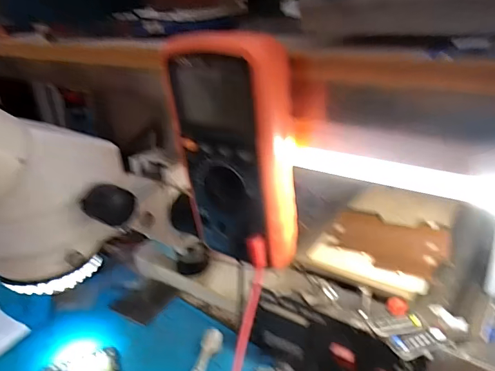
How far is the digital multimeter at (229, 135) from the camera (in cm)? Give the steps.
Edge pixels: (228, 30), (240, 261)
True size ≈ 17.6 cm
Apparent size = √((240 - 228)² + (261 - 30)²) = 231 px
Focal length ≈ 420 px
Distance = focal length × true size / apparent size = 420 × 17.6 / 231 = 32.0 cm
